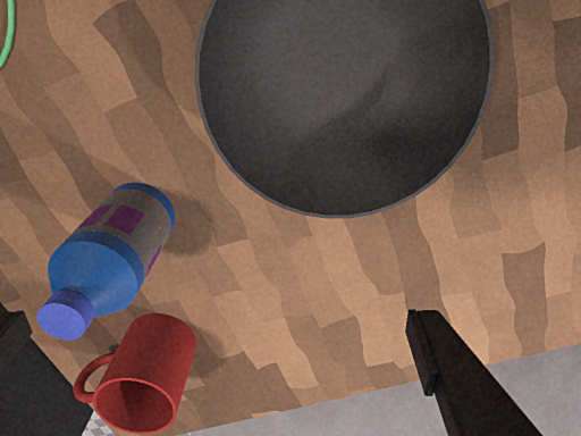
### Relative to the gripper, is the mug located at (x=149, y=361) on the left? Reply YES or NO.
YES

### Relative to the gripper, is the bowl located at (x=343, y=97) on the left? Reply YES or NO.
NO

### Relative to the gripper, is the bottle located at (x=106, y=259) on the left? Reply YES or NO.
YES

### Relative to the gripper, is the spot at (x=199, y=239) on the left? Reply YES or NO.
YES

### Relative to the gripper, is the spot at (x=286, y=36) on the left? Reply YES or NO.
NO

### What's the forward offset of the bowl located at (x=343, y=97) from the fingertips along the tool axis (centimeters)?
About 25.5 centimeters.

